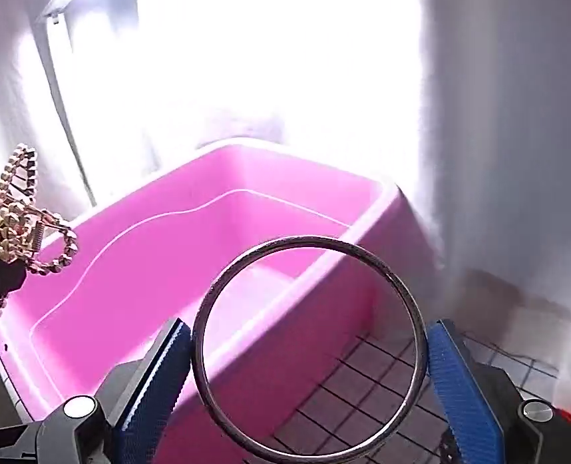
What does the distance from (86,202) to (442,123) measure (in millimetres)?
544

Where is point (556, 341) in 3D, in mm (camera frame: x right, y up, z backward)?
(285, -117, -354)

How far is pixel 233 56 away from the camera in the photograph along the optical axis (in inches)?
16.49

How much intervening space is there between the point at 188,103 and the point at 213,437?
343 mm

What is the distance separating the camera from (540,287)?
0.346 metres

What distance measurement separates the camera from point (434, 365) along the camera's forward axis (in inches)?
4.26

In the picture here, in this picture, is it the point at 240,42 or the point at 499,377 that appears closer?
the point at 499,377

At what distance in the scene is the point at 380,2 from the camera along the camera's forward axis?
25.7 centimetres

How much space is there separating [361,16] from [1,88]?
0.498 m

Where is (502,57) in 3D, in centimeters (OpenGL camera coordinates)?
(15.9, 13.0, -25.3)

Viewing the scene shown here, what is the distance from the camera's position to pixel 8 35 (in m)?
0.415

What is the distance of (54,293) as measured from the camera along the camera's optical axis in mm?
367

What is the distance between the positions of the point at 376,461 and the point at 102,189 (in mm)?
533

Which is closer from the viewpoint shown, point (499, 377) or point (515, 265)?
point (499, 377)

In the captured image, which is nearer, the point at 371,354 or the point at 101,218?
the point at 101,218

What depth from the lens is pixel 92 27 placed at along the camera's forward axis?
49.3 cm

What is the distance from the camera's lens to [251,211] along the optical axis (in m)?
0.508

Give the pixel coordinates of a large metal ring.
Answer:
(310, 353)
